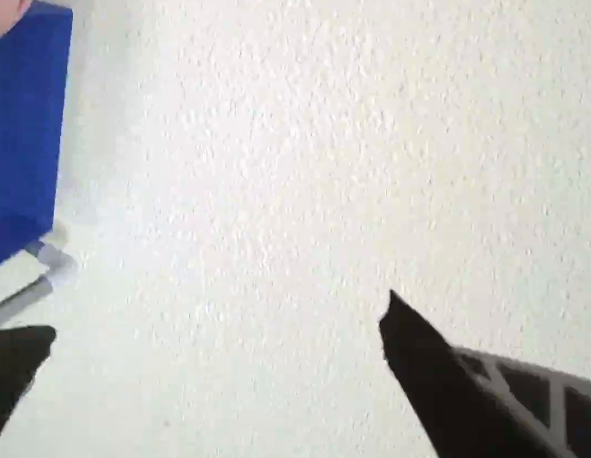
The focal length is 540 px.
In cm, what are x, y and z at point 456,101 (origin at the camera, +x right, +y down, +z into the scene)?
(8.8, -6.8, 29.6)

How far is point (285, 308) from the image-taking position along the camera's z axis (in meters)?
0.375

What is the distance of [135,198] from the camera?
38.5 cm

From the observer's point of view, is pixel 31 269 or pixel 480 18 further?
pixel 31 269

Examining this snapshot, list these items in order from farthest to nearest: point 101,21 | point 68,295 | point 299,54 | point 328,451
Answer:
1. point 68,295
2. point 328,451
3. point 101,21
4. point 299,54

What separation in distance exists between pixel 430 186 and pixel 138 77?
0.202 m

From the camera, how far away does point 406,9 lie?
28.6 centimetres

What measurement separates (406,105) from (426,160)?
3.3 cm

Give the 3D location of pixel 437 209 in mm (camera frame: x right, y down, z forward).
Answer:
(83, -11, 319)

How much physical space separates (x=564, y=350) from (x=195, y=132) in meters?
0.263

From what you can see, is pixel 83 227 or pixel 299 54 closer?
pixel 299 54

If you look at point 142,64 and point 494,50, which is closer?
point 494,50

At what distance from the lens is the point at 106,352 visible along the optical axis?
17.69 inches

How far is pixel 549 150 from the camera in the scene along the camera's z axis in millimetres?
289

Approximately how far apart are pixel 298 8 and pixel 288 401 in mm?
273

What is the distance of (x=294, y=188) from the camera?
0.342 meters

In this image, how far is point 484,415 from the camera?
0.084 metres

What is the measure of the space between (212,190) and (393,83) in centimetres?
13.7

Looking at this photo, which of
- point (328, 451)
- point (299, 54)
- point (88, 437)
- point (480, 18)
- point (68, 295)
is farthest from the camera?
point (88, 437)

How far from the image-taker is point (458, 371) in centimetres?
9.2

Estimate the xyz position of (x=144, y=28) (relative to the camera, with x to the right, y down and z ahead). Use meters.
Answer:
(-0.097, -0.132, 0.336)

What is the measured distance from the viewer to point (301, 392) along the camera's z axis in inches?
15.56

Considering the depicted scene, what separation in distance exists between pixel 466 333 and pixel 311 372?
11.0cm
